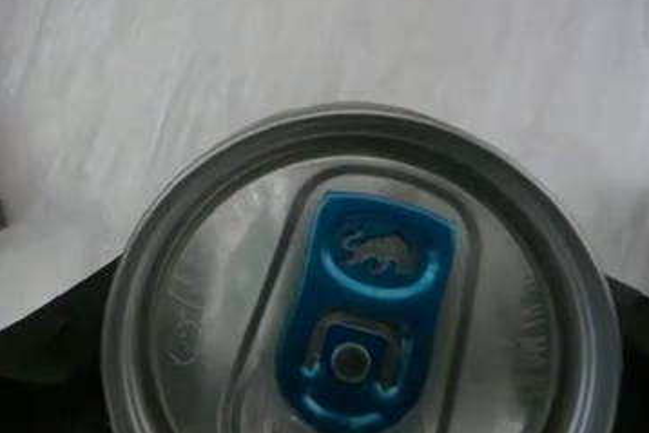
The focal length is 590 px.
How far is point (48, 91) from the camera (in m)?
0.201
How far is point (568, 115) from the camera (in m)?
0.218
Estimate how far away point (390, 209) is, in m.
0.070
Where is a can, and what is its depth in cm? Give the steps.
Position in the image: (361, 319)
Edges: (113, 284), (606, 284)
Size in pixels = 606 − 113 = 493 px
Real size ≈ 6.0 cm
Distance from the camera = focal length × real size / size in pixels = 590 × 6.0 / 493 = 7.2 cm
